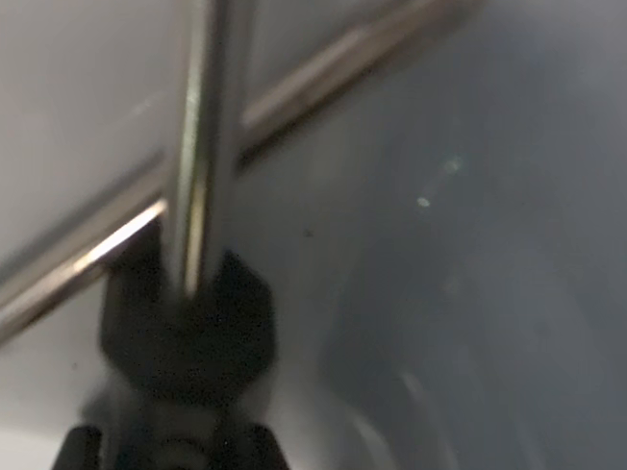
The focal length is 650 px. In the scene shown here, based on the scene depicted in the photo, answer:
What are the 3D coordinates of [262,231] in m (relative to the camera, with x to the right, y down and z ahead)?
(-0.007, -0.001, 0.090)

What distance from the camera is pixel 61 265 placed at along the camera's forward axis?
0.08m

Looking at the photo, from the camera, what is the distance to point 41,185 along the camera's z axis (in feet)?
0.24

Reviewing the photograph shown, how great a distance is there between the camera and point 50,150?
0.07 m

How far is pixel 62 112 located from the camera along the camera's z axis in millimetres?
66

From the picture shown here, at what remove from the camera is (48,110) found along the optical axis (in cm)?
6.6

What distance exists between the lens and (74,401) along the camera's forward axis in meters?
0.10

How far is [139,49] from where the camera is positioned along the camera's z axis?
6.4 centimetres

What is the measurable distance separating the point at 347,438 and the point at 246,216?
37mm

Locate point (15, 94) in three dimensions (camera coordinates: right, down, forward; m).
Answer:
(-0.032, -0.014, 0.063)

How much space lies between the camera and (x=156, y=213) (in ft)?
0.25

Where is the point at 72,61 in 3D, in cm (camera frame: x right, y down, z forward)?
(-2.5, -1.7, 6.2)

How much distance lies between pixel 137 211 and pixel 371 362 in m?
0.04

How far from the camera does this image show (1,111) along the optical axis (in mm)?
64
